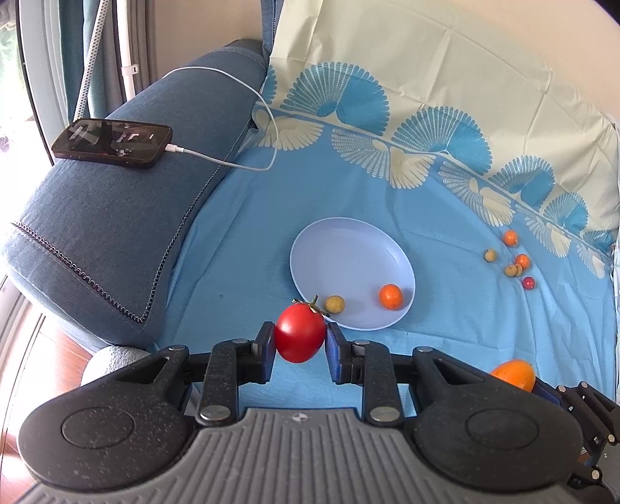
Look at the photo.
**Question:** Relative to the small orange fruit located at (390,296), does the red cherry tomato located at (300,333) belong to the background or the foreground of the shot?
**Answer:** the foreground

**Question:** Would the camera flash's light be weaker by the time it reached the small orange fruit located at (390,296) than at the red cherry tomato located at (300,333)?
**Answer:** yes

